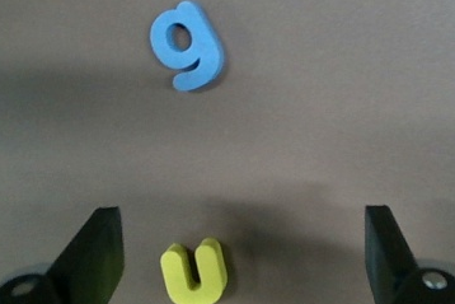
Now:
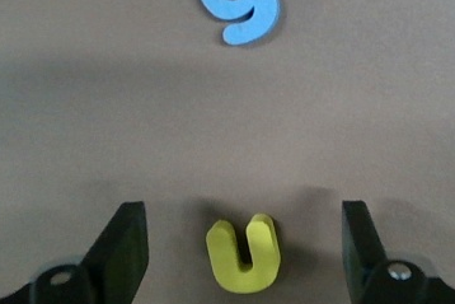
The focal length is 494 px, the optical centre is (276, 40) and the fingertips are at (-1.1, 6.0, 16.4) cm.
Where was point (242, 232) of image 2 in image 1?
[192, 254]
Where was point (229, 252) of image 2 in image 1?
[180, 272]
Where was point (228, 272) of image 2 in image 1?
[179, 290]
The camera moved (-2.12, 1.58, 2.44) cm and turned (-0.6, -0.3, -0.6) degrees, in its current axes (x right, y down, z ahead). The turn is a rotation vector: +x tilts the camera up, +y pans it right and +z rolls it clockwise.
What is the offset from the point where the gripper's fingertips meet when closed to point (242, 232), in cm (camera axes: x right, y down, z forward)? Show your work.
Same point in image 1: (192, 254)
Lens distortion: small
Corrected for the turn = (192, 254) rotated by (0.6, 0.3, 0.6) degrees = (193, 247)
Parallax in x = 193 - 242 = -49 px
Pixels from centre = 193 - 276 = -83 px
Depth = (focal length * move right - pixels from centre * move ahead) / parallax = (494 * (-2.12) - (-83) * 2.44) / (-49) = (-1047.28 - (-202.52)) / (-49) = -844.76 / (-49) = 17.2 cm
Right of the camera = (x - centre x) * depth / focal length = (242 - 276) * 17.2 / 494 = -1.2 cm
Down from the camera = (y - centre y) * depth / focal length = (232 - 40) * 17.2 / 494 = 6.7 cm
From the fingertips = (right, down, depth) - fingertips = (-1.2, 6.7, 17.2) - (-1.1, 6.0, 16.4) = (-0.1, 0.7, 0.8) cm
Between the fingers? maybe
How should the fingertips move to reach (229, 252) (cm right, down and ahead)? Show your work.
Same point in image 1: (180, 272)
Lens distortion: small
Corrected for the turn = (180, 272) rotated by (0.6, 0.3, 0.6) degrees = (181, 264)
Parallax in x = 181 - 229 = -48 px
Pixels from centre = 181 - 276 = -95 px
Depth = (focal length * move right - pixels from centre * move ahead) / parallax = (494 * (-2.12) - (-95) * 2.44) / (-48) = (-1047.28 - (-231.8)) / (-48) = -815.48 / (-48) = 17.0 cm
Right of the camera = (x - centre x) * depth / focal length = (229 - 276) * 17.0 / 494 = -1.6 cm
Down from the camera = (y - centre y) * depth / focal length = (252 - 40) * 17.0 / 494 = 7.3 cm
From the fingertips = (right, down, depth) - fingertips = (-1.6, 7.3, 17.0) - (-1.1, 6.0, 16.4) = (-0.5, 1.3, 0.6) cm
Between the fingers? maybe
